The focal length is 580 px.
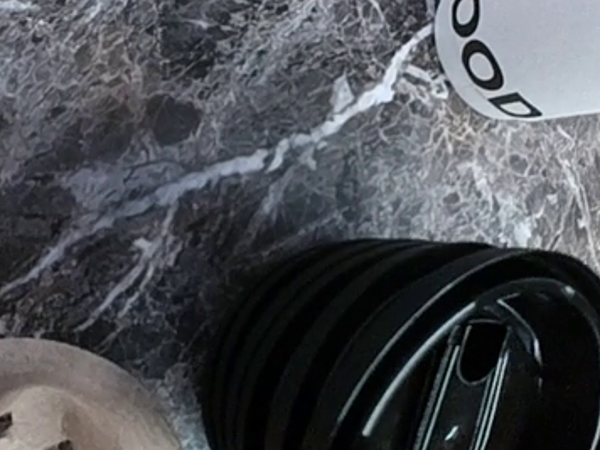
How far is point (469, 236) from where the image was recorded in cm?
21.5

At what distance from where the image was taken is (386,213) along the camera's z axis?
0.659 ft

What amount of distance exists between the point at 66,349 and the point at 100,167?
6.4 cm

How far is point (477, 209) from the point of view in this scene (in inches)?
8.56

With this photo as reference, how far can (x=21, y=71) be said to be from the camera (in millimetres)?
154

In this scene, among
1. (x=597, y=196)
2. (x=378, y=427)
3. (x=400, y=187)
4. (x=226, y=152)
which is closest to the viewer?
(x=378, y=427)

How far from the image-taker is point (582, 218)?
0.24 metres

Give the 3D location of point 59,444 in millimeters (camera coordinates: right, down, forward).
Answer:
(-70, 66, 153)

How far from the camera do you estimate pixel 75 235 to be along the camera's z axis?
0.525 ft

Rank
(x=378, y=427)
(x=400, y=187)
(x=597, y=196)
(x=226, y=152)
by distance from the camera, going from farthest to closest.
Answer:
(x=597, y=196) > (x=400, y=187) > (x=226, y=152) > (x=378, y=427)

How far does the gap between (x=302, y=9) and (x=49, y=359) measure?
0.457ft

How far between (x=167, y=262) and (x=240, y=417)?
0.187 ft

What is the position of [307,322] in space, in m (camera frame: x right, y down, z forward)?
(0.002, 0.022, 0.130)

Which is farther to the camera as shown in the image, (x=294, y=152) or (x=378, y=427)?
(x=294, y=152)

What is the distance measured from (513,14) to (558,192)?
0.323ft

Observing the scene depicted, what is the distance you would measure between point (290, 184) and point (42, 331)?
9.0cm

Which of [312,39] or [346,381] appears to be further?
[312,39]

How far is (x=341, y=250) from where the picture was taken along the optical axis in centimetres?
16.2

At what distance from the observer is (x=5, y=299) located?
15.2 centimetres

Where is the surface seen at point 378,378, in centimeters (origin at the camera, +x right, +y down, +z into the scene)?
(1.4, 2.6, 9.7)

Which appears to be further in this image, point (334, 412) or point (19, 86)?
point (19, 86)

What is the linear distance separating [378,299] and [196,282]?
7.6 centimetres

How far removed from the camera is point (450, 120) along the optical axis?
21.3 centimetres
